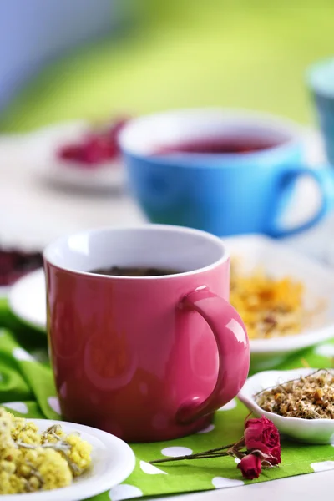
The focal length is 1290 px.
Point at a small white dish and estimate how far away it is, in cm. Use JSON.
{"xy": [64, 169], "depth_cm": 97.7}
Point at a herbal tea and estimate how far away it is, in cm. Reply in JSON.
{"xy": [220, 144], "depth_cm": 89.3}
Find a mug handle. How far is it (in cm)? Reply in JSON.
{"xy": [226, 351], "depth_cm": 53.8}
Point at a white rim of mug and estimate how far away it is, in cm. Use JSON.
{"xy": [136, 228], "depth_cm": 62.4}
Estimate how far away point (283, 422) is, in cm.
55.2
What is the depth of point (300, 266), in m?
0.740
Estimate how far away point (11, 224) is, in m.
0.895
